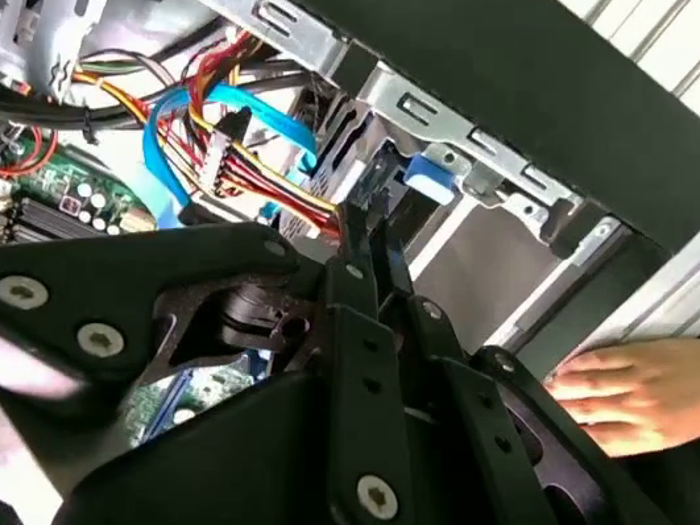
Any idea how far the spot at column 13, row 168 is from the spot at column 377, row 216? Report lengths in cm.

23.2 cm

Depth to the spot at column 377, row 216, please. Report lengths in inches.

6.3 in

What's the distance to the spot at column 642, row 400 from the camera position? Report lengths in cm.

41.1 cm

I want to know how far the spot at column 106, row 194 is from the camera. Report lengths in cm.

31.3 cm

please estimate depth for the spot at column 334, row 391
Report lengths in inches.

3.1 in

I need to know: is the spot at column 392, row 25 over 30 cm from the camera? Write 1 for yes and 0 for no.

0

